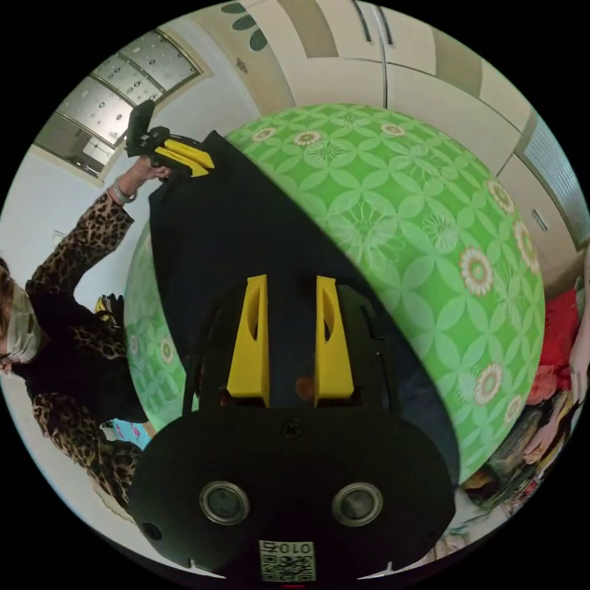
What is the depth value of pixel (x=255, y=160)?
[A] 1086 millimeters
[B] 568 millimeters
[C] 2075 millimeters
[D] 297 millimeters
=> D
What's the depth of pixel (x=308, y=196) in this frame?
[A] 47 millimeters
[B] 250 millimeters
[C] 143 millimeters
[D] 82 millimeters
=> B
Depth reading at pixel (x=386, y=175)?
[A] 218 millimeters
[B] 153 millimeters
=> A
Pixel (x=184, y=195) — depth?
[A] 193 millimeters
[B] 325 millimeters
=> B
